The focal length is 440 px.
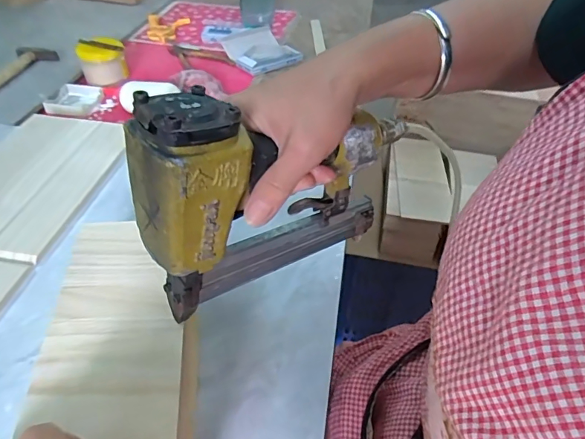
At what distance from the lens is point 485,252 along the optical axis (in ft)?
0.617

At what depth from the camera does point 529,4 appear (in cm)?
30.3

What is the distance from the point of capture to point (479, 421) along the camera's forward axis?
16.5 cm

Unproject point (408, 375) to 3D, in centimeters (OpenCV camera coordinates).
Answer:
(9.7, 13.1, 36.8)

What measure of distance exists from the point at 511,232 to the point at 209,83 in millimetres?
652

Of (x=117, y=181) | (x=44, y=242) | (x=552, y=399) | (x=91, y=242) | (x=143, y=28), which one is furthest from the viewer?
(x=143, y=28)

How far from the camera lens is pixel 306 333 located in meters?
0.402

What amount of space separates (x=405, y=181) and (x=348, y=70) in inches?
23.65

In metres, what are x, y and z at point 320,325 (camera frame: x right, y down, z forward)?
(0.026, 0.099, 0.409)

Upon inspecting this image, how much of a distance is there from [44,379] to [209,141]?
205 millimetres

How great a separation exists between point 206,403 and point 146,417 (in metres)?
0.077

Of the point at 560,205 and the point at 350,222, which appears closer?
the point at 560,205

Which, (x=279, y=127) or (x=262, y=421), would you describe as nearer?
(x=279, y=127)

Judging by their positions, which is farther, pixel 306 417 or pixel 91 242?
pixel 91 242

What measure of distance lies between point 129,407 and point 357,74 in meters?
0.264

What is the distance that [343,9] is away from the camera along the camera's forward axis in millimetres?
1165

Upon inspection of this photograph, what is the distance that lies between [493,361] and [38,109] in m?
0.757

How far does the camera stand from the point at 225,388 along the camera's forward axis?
0.362 metres

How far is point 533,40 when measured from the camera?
30.8 cm

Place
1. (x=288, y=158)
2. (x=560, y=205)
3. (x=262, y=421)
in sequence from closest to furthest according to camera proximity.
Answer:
(x=560, y=205)
(x=288, y=158)
(x=262, y=421)

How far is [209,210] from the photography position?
0.252 meters

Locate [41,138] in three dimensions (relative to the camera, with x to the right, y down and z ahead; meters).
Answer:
(-0.359, -0.115, 0.616)

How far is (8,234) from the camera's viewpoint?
470 mm
